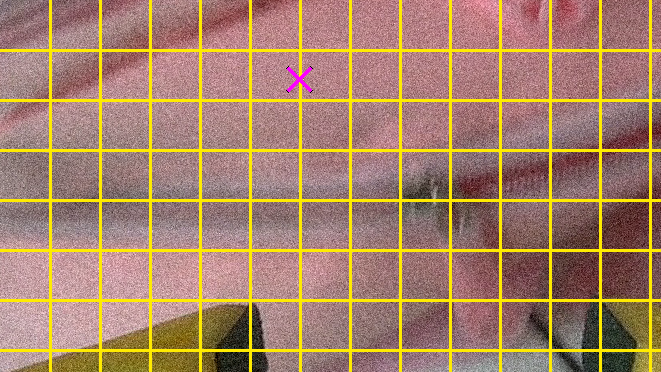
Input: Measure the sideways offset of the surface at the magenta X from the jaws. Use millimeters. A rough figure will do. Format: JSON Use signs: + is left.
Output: {"left_mm": 25}
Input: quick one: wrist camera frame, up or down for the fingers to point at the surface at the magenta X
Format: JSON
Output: {"estimate": "up"}
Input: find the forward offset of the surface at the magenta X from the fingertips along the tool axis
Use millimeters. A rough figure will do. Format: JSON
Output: {"estimate_mm": 51}
